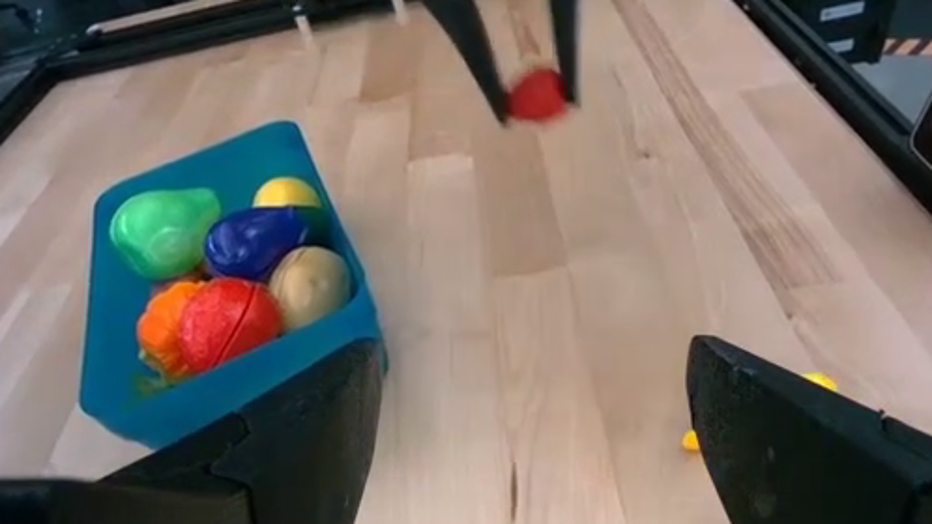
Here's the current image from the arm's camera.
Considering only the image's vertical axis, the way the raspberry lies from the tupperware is up.
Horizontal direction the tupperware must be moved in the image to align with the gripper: right.
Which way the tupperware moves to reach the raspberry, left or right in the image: right.
